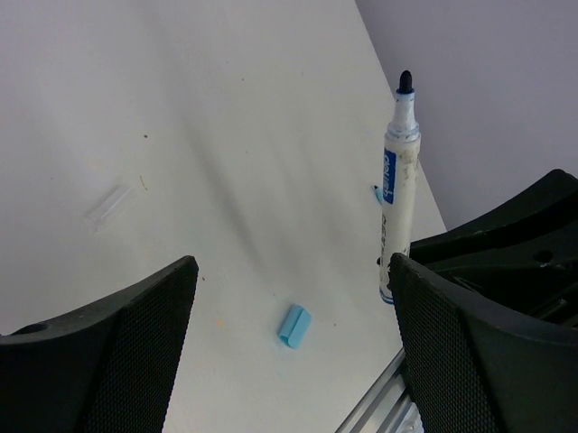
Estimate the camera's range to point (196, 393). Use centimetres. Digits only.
28.3

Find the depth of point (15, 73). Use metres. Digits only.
0.255

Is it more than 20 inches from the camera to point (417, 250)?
No.

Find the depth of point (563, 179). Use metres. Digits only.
0.205

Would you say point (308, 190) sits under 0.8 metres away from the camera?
Yes.

